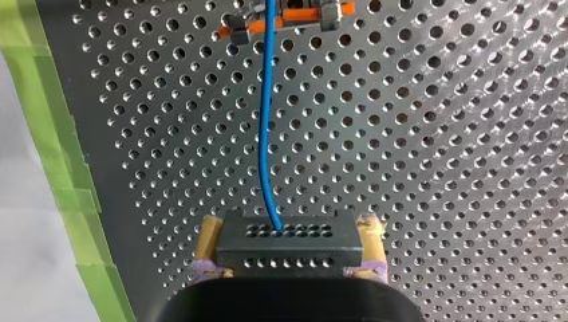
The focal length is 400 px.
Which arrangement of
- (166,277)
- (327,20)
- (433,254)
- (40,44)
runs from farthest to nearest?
(166,277)
(433,254)
(40,44)
(327,20)

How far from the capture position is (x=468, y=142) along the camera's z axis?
30.5 centimetres

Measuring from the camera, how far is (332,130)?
1.030ft

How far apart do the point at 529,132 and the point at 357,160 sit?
126mm

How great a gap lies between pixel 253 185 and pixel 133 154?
106 millimetres

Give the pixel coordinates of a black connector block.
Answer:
[288, 242]

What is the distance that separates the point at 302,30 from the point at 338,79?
43mm

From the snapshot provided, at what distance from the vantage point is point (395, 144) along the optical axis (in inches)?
12.40

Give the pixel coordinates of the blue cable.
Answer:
(265,121)

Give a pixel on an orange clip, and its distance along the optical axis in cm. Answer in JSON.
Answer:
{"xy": [288, 16], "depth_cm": 12.2}

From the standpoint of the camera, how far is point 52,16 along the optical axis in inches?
11.47

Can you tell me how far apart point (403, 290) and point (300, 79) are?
22.6 cm

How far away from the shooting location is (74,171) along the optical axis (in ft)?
1.170

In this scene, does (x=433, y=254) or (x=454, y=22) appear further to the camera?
(x=433, y=254)

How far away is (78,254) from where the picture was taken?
408mm

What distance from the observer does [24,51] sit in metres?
0.307

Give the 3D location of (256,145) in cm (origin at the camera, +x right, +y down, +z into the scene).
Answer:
(-2.3, -2.2, 32.4)

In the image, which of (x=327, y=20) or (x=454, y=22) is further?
(x=454, y=22)

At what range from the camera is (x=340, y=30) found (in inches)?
10.83

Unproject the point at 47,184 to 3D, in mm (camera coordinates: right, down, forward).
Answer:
(-216, 11, 368)
